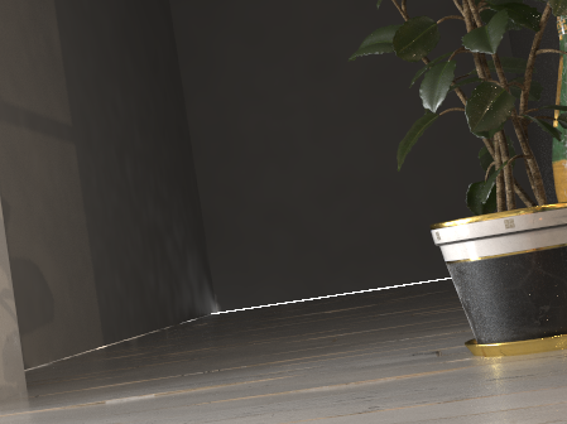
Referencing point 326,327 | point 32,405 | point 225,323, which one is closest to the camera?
point 32,405

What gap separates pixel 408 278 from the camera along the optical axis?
8869 millimetres

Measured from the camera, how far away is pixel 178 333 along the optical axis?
19.7 ft

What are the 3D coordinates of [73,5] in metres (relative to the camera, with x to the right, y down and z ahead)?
(-1.19, -1.17, 6.28)

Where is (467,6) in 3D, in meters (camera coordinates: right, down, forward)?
(0.40, -0.45, 2.47)

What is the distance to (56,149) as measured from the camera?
553 cm

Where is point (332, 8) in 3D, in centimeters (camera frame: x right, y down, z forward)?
(40, -165, 901)

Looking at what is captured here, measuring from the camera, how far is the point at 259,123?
9.06m

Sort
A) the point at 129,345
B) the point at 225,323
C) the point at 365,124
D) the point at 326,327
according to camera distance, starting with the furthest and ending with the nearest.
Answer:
1. the point at 365,124
2. the point at 225,323
3. the point at 129,345
4. the point at 326,327

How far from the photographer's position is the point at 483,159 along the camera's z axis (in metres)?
2.67

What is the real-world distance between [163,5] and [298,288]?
251 centimetres

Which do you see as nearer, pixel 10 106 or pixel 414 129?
pixel 414 129

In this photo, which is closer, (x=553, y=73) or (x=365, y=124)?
(x=553, y=73)

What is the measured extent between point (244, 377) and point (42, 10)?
11.4ft

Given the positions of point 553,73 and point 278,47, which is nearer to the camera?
point 553,73

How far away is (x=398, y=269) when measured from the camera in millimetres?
8881

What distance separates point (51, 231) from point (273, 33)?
4.24 meters

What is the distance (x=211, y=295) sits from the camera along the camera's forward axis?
8.93 m

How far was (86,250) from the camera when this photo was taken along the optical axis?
227 inches

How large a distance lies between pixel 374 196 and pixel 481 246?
21.6ft

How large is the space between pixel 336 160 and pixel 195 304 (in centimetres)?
170

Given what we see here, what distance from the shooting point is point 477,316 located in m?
2.40

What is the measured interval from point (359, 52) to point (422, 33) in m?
0.22
